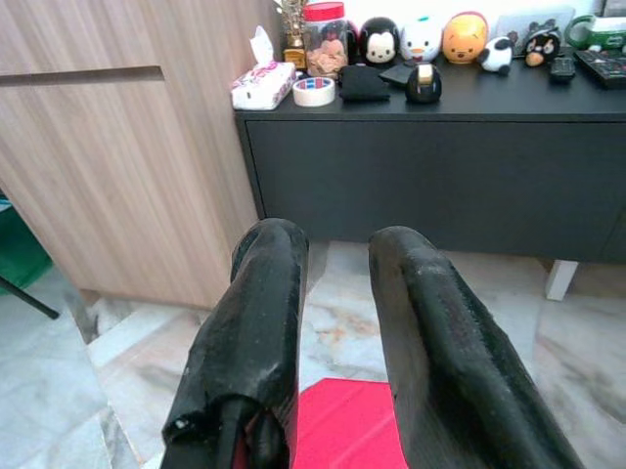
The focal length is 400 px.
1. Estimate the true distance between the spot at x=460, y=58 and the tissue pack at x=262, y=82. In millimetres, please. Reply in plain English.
Roughly 475 mm in a straight line.
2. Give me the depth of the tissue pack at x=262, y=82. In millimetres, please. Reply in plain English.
About 810 mm from the camera.
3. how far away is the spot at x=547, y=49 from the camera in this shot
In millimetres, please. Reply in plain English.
It's roughly 858 mm from the lens.
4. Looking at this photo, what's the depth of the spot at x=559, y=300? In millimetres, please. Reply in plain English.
The camera is 1014 mm from the spot at x=559, y=300.
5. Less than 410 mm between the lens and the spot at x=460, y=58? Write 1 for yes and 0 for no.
0
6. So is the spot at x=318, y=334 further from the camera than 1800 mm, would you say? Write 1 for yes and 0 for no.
0
